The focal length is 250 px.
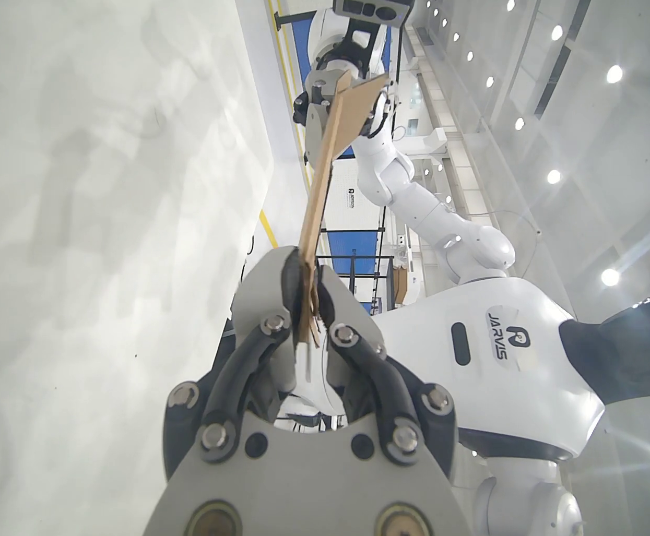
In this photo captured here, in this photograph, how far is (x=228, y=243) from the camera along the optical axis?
454mm

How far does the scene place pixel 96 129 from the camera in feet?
0.65

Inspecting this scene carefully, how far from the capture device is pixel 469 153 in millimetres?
5390

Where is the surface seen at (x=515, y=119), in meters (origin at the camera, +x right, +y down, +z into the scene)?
(3.325, -2.598, 4.309)

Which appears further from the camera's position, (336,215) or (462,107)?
(462,107)

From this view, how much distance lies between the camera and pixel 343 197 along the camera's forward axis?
370.3 cm

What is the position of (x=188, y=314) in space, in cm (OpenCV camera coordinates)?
(-19.3, 6.6, 33.9)

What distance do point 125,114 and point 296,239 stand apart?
9.561 feet

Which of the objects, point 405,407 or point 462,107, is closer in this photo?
point 405,407

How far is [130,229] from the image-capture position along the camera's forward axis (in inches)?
9.46

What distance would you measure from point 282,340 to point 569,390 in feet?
1.53

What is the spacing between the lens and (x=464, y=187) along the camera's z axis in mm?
5277

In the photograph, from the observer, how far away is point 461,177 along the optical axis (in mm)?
5341

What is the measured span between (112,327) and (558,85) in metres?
5.58

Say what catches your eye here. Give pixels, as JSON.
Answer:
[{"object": "carton", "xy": [327, 162]}]

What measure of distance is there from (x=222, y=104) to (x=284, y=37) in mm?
2790

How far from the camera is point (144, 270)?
25.9cm

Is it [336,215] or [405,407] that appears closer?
[405,407]
